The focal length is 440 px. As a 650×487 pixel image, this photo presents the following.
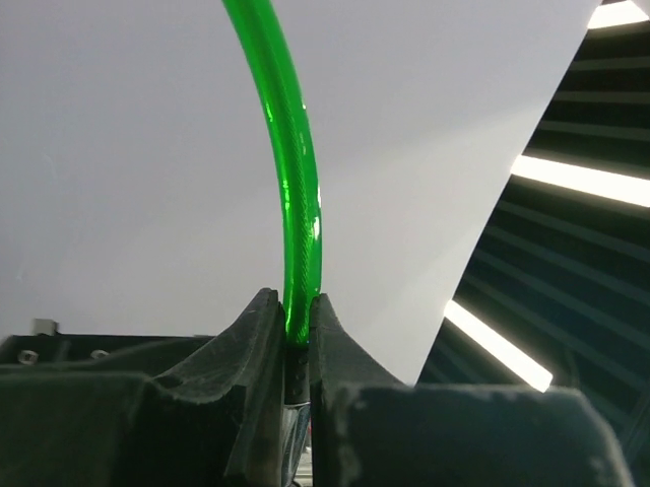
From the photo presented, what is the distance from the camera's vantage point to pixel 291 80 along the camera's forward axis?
0.111 metres

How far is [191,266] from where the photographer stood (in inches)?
26.71

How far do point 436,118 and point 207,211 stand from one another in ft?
1.392

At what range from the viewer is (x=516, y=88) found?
81.8cm

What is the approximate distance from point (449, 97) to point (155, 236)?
54.1 cm

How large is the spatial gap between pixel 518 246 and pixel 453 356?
633 millimetres

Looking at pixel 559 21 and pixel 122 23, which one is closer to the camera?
pixel 122 23

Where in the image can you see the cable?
(289, 162)

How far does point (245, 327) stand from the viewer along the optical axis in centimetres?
10.5

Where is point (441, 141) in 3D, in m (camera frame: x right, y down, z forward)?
(0.208, -0.183, 0.795)

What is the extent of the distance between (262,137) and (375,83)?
204 millimetres

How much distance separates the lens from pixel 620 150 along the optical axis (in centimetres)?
200.5

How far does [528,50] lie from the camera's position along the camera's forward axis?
799 mm

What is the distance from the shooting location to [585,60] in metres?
2.362

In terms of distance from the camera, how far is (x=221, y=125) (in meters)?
0.631

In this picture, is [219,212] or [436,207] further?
[436,207]

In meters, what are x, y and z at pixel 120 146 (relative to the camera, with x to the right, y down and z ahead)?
(-0.281, -0.133, 0.594)

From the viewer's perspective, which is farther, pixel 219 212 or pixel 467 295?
pixel 467 295
